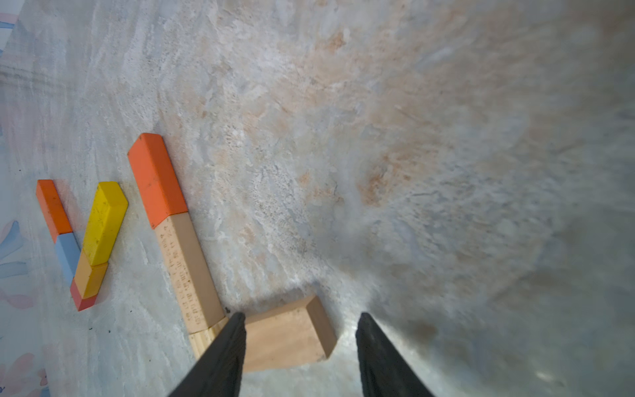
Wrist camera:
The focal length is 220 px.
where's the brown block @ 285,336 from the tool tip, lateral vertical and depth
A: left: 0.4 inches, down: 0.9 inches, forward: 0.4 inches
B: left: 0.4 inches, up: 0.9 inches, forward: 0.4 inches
A
